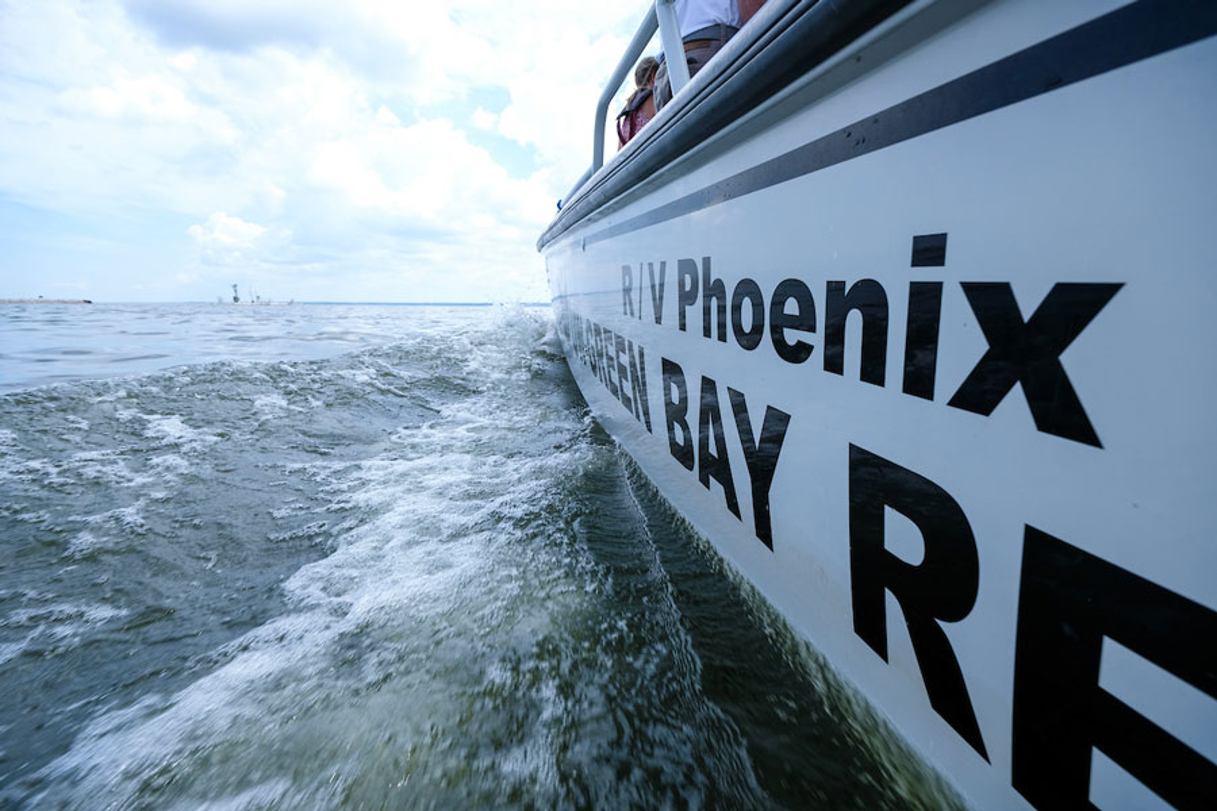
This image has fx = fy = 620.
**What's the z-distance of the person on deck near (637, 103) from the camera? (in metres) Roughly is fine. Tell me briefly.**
4.1 metres, roughly.

